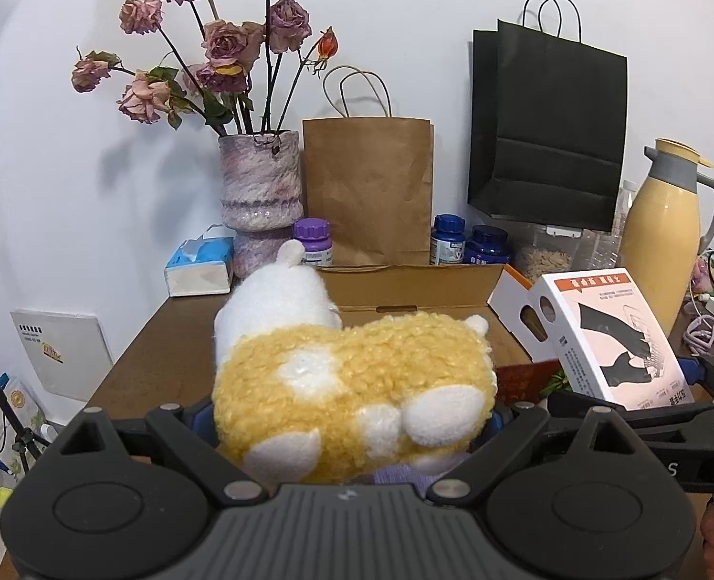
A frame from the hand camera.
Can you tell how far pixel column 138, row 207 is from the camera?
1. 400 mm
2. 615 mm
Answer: 2.
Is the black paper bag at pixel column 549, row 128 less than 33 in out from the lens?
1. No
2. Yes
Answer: 2.
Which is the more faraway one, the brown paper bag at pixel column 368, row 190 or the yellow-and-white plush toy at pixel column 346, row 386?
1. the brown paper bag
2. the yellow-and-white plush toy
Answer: 1.
